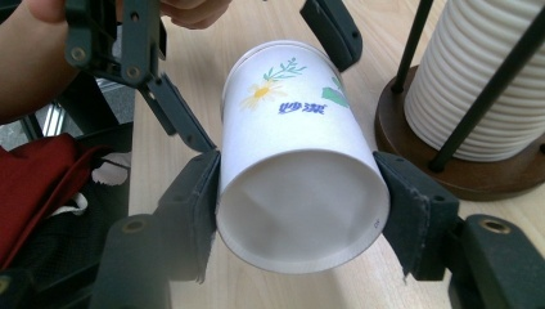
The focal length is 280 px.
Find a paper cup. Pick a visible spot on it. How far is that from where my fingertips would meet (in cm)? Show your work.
Where the fingertips would meet: pixel (294, 170), depth ≈ 11.2 cm
Paper cup: pixel (303, 204), depth ≈ 7.0 cm
Ahead = object depth − fingertip depth = 7.0 − 11.2 = -4.2 cm
Right of the fingertips ≈ -0.1 cm
Down from the fingertips ≈ 0.6 cm
Distance = √(ahead² + right² + down²) = √((-4.2)² + (-0.1)² + 0.6²) = 4.2 cm
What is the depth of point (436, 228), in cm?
6.2
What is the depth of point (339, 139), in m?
0.068
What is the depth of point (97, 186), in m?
0.274
